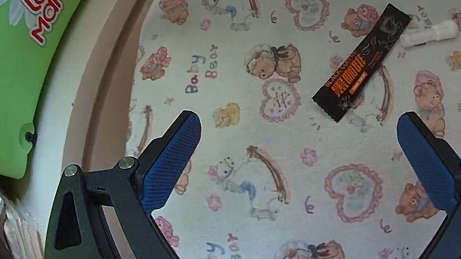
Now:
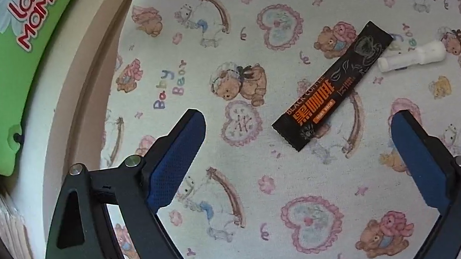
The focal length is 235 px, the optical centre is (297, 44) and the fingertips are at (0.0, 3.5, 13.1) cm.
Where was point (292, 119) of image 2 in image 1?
[330, 91]
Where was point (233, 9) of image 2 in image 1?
out of view
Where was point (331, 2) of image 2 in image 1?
out of view
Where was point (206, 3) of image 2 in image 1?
out of view
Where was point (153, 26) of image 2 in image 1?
[178, 14]
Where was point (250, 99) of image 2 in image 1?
[286, 76]
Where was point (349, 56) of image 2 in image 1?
[376, 33]
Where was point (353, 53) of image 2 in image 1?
[379, 31]
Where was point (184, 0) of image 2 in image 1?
out of view
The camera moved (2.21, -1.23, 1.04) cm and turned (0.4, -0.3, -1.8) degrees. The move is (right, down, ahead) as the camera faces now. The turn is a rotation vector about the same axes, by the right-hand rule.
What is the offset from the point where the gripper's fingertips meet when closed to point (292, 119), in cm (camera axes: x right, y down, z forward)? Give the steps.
Match in image 1: (330, 91)
Lens distortion: small
Without the rotation = (330, 91) rotated by (-0.4, 0.3, 1.8) degrees = (330, 94)
Shift in x = 330 − 292 = 38 px
Pixels from centre = 330 − 297 = 33 px
Depth = (focal length × move right − pixels from centre × move ahead) ÷ shift = (235 × 2.21 − 33 × 1.04) ÷ 38 = (519.35 − 34.32) ÷ 38 = 485.03 ÷ 38 = 12.8 cm
Right of the camera = (x − centre x) × depth ÷ focal length = (292 − 297) × 12.8 ÷ 235 = -0.3 cm
Down from the camera = (y − centre y) × depth ÷ focal length = (119 − 44) × 12.8 ÷ 235 = 4.1 cm
From the fingertips = (right, down, depth) − fingertips = (-0.3, 4.1, 12.8) − (0.0, 3.5, 13.1) = (-0.3, 0.6, -0.3) cm
Is that point where the fingertips would close? yes
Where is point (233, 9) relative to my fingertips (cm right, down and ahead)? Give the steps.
Match in image 1: out of view, so can't triangulate
Estimated depth ≈ 17.0 cm
Right of the camera ≈ -4.8 cm
Down from the camera ≈ -2.7 cm
From the fingertips = (right, down, depth) − fingertips = (-4.8, -2.7, 17.0) − (0.0, 3.5, 13.1) = (-4.8, -6.2, 3.9) cm
Is that point where the fingertips would close? no
